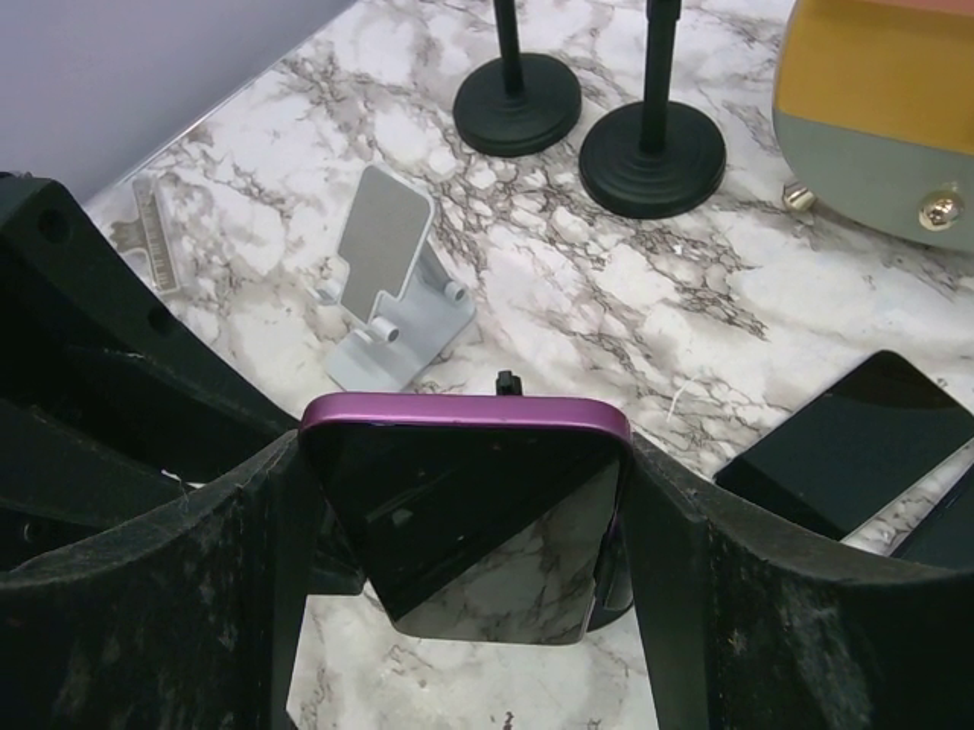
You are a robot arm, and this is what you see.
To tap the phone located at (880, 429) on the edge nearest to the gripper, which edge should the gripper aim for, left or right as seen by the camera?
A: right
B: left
B
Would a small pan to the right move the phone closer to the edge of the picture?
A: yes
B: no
B
